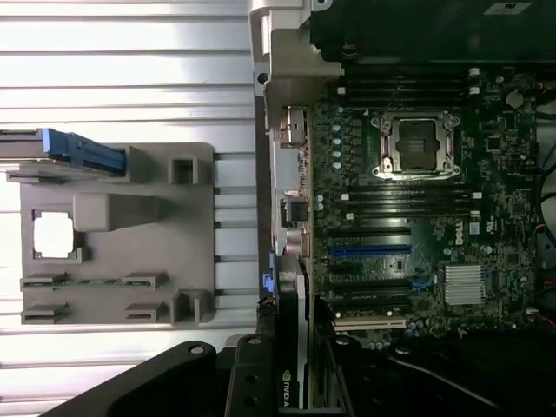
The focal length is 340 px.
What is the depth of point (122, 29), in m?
0.391
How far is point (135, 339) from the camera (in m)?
0.400
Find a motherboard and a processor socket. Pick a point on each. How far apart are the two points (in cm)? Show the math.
Motherboard: at (418, 161), depth: about 38.2 cm
Processor socket: at (415, 139), depth: about 38.1 cm
Gap across the image: about 2.4 cm
Depth gap = 38.2 - 38.1 = 0.1 cm
Straight-line distance = sqrt(gap across the image^2 + depth gap^2) = sqrt(2.4^2 + 0.1^2) = 2.4 cm
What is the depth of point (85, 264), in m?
0.389
